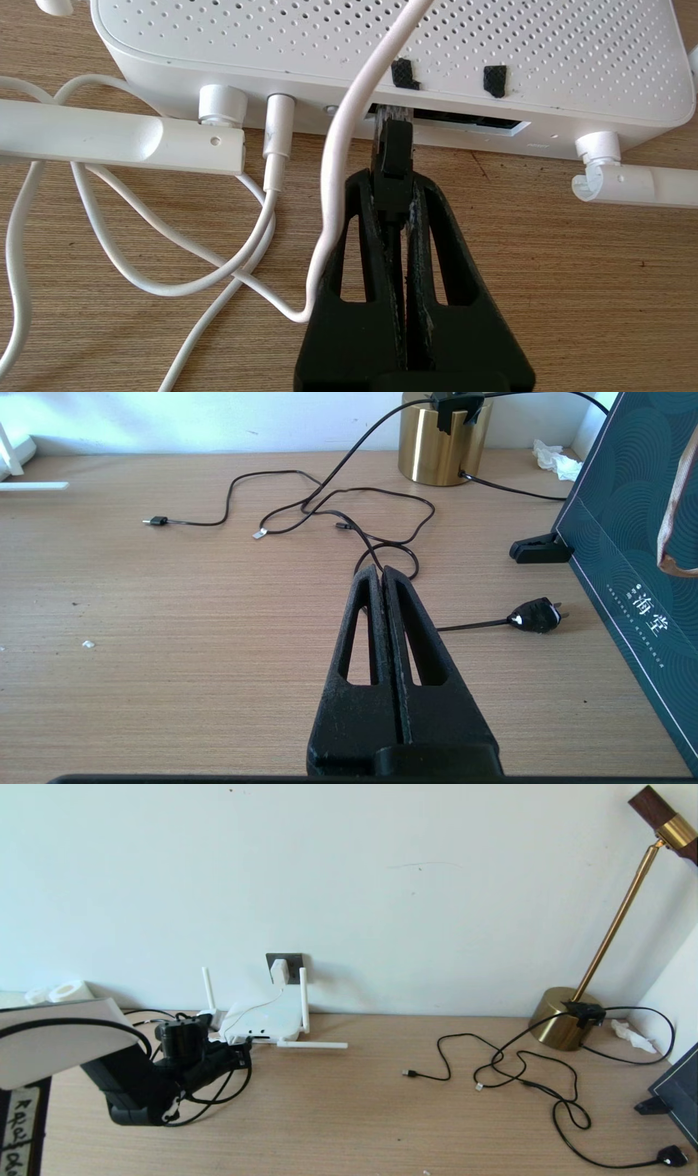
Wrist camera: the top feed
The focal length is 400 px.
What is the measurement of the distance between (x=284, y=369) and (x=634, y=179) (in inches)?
6.61

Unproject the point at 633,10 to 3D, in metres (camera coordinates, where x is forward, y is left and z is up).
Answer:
(0.180, -0.131, 0.086)

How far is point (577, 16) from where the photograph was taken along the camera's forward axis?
0.566 ft

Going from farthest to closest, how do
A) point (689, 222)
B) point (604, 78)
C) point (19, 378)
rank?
point (689, 222) → point (604, 78) → point (19, 378)

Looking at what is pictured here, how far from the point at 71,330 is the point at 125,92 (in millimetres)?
95

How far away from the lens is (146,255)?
0.151 meters

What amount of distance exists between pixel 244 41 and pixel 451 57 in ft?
0.256

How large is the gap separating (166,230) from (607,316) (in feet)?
0.647

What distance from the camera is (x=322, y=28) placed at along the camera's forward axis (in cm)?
14.5

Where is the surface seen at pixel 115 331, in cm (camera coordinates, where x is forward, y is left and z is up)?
(14.3, 8.4, -4.9)

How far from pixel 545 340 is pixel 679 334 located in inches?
2.90

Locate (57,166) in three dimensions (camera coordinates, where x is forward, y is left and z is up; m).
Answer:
(0.155, 0.113, 0.012)

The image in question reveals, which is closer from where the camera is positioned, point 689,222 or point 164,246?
point 164,246

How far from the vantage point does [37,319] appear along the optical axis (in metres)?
0.140

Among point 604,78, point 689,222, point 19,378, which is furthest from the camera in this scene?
point 689,222

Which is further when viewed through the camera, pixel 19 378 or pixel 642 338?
pixel 642 338

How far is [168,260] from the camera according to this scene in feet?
0.497

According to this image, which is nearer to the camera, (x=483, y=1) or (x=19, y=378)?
(x=19, y=378)

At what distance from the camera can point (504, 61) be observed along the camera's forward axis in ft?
0.521

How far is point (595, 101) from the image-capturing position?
0.162 metres

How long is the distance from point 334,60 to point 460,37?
0.054 meters

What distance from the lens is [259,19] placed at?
0.465ft

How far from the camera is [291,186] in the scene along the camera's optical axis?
6.72 inches
